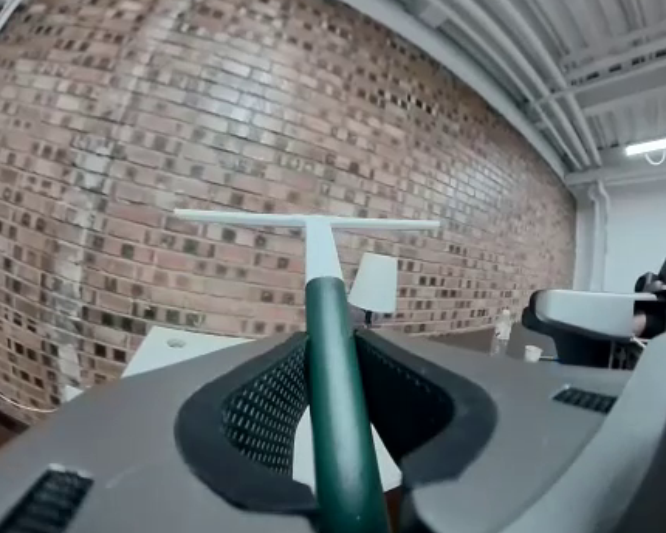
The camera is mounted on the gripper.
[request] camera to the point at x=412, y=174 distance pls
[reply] ~101.5 centimetres
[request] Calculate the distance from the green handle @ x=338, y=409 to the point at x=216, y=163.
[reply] ~79.8 centimetres
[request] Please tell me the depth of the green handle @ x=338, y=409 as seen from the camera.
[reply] ~9.4 centimetres
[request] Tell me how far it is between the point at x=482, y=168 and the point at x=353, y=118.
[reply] ~97.4 centimetres
